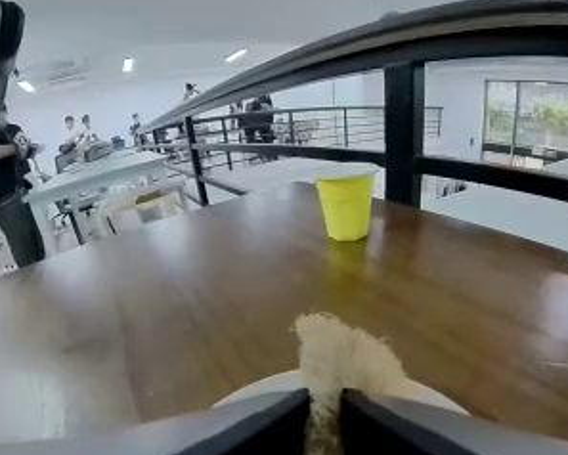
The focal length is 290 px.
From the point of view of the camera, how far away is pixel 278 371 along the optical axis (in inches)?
6.37

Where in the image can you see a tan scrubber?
(322, 354)

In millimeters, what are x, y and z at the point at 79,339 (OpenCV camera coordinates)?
(-178, 91, 215)

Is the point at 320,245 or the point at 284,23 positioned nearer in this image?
the point at 320,245

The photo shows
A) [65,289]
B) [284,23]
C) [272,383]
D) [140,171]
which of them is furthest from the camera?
[284,23]

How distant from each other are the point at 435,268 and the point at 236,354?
0.19m

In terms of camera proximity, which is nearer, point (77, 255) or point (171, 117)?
point (77, 255)

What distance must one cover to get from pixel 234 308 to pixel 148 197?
1.16 meters

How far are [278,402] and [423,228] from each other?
0.30 m

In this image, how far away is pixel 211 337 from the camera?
0.659 ft

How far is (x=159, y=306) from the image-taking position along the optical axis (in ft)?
0.81

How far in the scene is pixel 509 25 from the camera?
0.25 meters

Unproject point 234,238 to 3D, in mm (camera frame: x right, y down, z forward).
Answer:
(-65, 13, 375)

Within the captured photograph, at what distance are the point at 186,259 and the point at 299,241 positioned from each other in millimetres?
135

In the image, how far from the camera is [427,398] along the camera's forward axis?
11.7 centimetres

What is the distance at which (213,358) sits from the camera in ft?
0.59

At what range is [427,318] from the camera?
182 mm

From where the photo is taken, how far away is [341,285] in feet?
0.79
